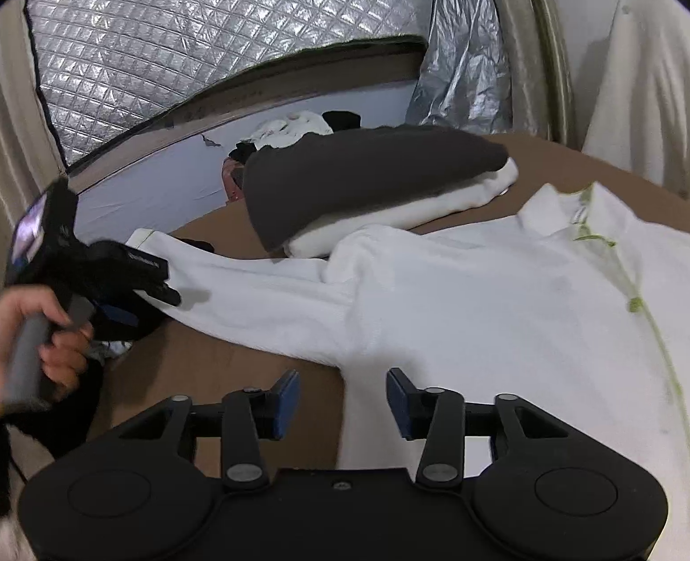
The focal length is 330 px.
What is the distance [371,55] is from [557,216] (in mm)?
890

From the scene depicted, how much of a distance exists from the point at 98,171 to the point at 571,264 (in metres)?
1.215

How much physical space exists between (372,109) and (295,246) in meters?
0.819

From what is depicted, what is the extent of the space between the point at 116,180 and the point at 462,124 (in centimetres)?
115.1

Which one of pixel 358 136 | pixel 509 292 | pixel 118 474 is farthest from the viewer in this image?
pixel 358 136

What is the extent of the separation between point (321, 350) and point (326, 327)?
2.8 centimetres

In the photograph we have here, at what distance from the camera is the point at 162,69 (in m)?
0.727

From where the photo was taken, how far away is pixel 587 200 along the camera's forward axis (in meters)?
0.362

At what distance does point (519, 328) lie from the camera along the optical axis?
0.254 meters

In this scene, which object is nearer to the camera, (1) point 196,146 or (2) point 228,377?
(2) point 228,377

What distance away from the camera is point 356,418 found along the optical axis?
8.93 inches

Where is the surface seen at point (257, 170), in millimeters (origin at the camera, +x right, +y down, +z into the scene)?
(-117, -149, 425)

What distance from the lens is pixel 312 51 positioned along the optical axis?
75.8cm

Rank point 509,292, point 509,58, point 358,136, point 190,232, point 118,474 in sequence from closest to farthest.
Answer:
point 118,474
point 509,292
point 358,136
point 190,232
point 509,58

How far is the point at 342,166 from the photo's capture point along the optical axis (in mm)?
399

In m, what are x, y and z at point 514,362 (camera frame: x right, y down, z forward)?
(0.131, 0.061, 0.230)

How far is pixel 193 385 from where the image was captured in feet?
0.968

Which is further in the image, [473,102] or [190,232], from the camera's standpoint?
[473,102]

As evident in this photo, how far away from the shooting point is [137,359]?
1.140ft

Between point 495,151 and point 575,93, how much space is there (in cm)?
101.2

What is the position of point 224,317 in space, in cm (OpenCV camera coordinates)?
(-13.5, 4.1, 35.9)

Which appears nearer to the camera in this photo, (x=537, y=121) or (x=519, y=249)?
(x=519, y=249)

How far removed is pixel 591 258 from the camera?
284mm
